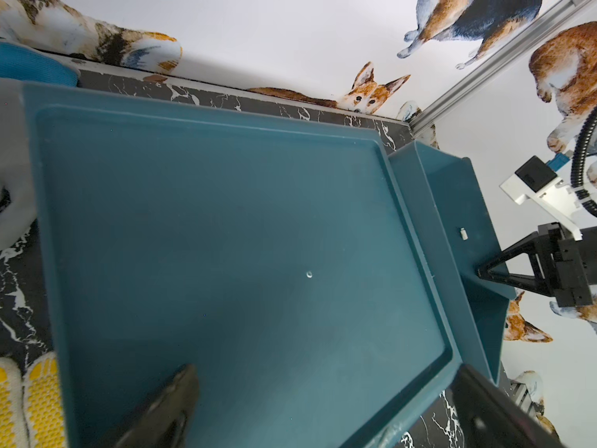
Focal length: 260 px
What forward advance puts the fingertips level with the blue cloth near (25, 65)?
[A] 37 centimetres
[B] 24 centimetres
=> B
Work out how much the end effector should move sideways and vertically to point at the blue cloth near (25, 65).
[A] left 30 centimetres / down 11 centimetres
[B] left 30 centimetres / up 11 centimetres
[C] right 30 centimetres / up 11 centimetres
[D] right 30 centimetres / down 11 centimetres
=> B
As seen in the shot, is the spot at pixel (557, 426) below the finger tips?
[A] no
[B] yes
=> B
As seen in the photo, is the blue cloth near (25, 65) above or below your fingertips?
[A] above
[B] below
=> A
